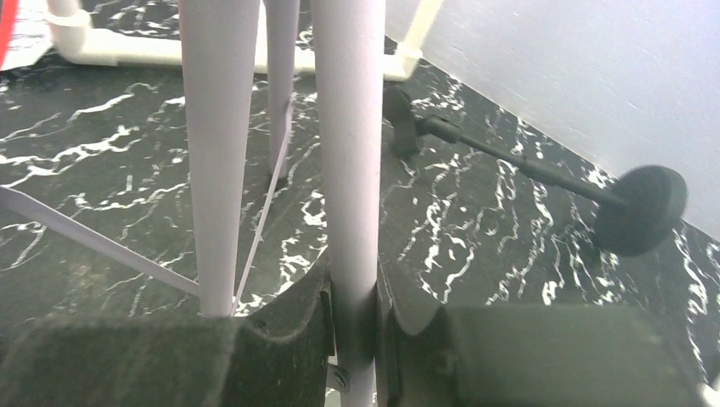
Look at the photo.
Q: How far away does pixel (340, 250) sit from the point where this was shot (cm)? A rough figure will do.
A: roughly 9 cm
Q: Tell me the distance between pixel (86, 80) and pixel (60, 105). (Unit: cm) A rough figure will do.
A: roughly 4 cm
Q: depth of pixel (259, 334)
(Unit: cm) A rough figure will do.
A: roughly 4 cm
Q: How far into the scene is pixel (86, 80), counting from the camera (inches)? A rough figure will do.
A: roughly 14 in
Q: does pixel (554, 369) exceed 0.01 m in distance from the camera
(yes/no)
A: yes
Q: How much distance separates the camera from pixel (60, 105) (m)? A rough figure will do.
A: roughly 0.33 m
